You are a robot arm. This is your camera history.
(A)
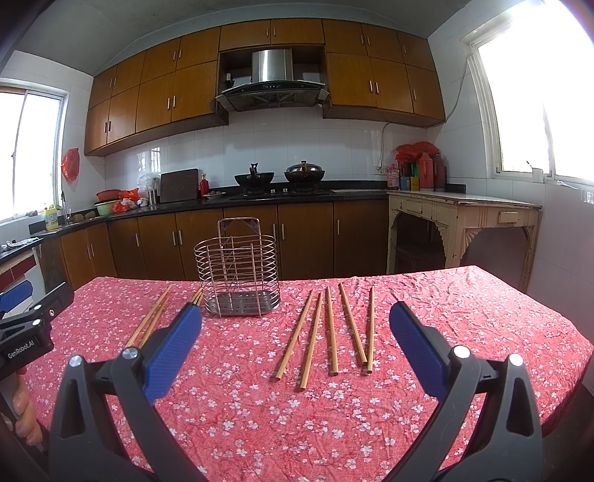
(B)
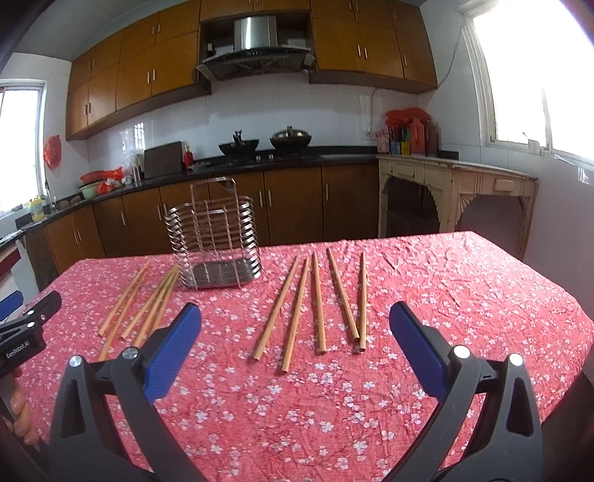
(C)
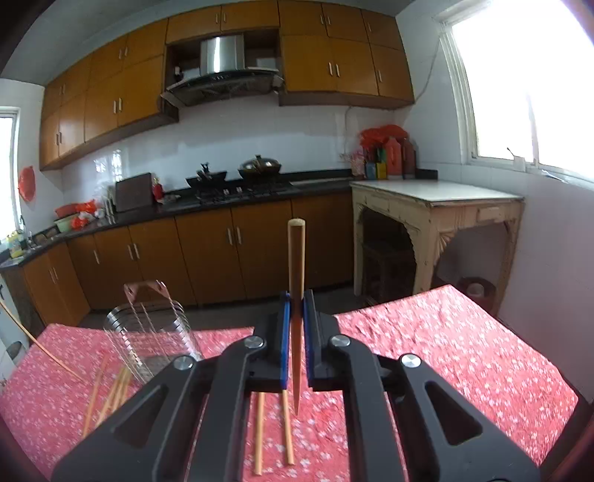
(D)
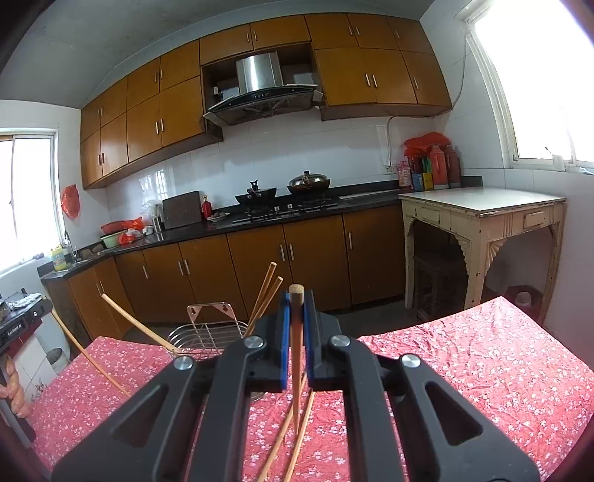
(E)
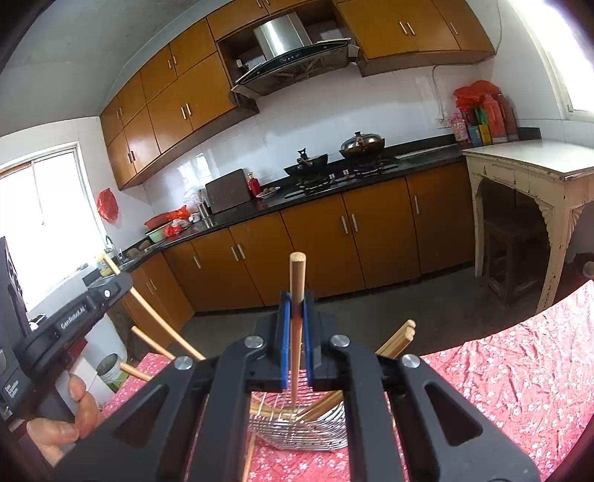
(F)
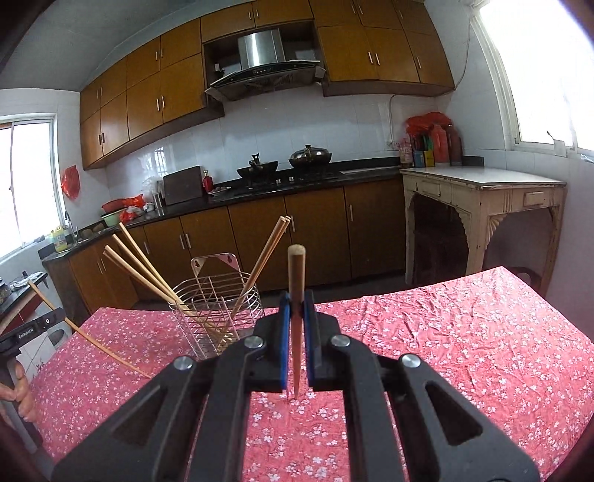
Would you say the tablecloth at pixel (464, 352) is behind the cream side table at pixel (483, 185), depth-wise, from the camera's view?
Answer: nope
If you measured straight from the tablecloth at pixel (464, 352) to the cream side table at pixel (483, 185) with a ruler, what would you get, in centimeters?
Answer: ~59.5 cm
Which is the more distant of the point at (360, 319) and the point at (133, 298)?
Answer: the point at (133, 298)
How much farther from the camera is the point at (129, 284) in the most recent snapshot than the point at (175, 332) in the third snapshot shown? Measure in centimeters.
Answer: 136.9 cm
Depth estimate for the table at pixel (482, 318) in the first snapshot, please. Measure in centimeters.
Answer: ~30.6 cm
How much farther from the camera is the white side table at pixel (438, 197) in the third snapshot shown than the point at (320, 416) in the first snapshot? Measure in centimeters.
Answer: 53.0 cm
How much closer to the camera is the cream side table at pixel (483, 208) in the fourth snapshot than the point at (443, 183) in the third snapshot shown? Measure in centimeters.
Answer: 62.8 cm
